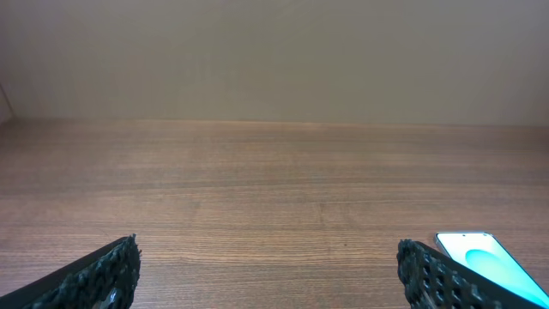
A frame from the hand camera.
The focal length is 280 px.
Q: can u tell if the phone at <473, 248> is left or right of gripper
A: Right
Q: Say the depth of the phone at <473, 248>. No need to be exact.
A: 31 centimeters
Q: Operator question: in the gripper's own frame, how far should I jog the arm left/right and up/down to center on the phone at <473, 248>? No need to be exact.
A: Right: 23 centimeters, then down: 16 centimeters
